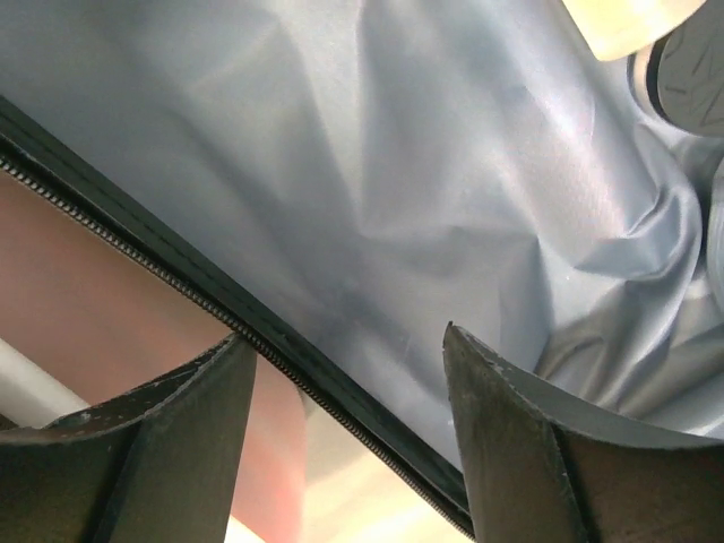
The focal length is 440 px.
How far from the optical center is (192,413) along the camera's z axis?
3.45 inches

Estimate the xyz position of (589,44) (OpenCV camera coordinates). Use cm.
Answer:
(9.6, -9.7, 18.5)

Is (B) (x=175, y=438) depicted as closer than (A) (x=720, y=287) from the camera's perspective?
Yes

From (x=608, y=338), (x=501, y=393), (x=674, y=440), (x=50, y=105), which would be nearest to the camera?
(x=674, y=440)

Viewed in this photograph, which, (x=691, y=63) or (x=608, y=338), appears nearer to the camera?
(x=691, y=63)

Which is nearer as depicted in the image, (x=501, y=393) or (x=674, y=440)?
(x=674, y=440)

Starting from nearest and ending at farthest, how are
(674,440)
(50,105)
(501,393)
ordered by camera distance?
1. (674,440)
2. (501,393)
3. (50,105)

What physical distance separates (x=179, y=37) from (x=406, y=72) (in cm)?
9.5

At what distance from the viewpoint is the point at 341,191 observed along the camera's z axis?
0.213m

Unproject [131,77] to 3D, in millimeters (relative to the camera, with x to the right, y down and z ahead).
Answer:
(-97, -84, 185)

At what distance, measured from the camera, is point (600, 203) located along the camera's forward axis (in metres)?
0.223

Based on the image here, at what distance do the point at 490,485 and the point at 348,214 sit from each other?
0.147 m

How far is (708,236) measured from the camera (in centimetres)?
21.6

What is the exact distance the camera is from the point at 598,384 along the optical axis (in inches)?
9.49

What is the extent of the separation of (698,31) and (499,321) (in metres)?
0.154

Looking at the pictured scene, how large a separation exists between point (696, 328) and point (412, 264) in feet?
0.509

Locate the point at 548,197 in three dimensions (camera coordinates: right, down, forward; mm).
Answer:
(92, -39, 219)

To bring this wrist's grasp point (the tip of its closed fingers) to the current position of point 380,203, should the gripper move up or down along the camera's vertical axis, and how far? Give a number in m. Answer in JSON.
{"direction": "up", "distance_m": 0.055}

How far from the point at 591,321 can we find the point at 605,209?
59mm

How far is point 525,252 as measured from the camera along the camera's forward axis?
223 millimetres

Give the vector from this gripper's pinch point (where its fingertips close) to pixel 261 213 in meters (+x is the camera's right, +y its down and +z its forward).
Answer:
(-0.045, -0.050, 0.066)

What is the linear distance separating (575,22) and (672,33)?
39 mm

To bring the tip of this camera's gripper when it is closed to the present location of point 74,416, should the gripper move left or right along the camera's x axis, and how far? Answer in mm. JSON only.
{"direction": "left", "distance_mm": 47}

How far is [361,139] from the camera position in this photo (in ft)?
0.659

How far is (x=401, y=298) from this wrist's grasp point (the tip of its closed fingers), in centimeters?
9.3

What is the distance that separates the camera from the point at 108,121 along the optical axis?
189 mm

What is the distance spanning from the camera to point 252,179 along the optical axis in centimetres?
21.0
